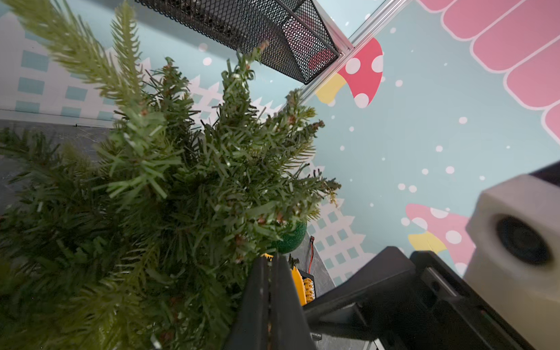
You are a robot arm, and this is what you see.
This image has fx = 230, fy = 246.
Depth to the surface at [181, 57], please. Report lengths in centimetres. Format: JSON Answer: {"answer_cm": 44.1}
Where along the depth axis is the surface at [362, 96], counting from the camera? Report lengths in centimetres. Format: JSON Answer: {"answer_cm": 72.6}
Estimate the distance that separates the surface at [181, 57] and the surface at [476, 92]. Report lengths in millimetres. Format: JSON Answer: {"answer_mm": 696}
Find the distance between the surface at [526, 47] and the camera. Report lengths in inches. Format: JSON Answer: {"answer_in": 20.7}
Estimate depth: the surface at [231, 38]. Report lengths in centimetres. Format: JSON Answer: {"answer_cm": 26.2}
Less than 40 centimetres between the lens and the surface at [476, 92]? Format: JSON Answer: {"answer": false}
